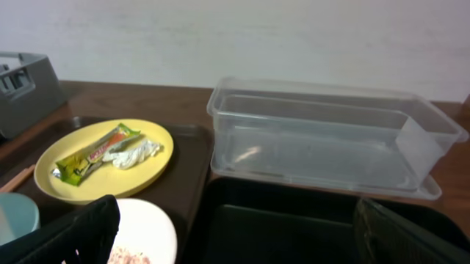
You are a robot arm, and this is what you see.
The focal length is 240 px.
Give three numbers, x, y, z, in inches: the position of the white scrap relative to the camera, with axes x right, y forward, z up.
(-6.3, 13.8, -1.6)
